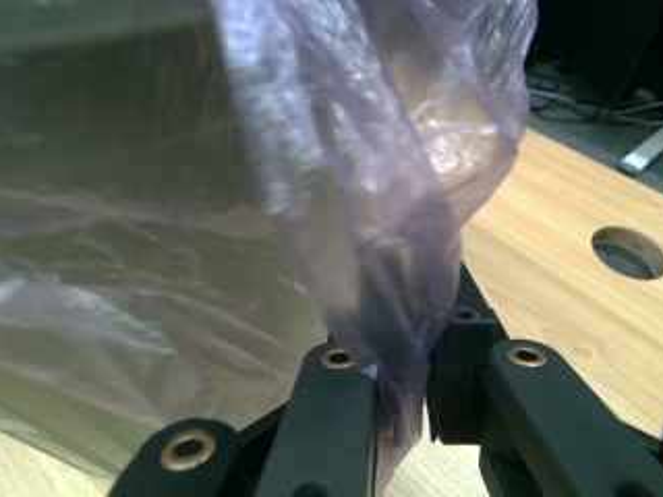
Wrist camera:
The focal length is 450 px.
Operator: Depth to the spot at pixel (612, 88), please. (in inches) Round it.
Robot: 57
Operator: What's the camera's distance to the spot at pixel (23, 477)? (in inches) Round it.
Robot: 8
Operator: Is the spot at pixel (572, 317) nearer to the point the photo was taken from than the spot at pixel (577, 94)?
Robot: Yes.
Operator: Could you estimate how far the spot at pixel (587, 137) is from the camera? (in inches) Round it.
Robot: 61
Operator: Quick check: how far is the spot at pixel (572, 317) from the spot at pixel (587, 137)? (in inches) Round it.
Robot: 62
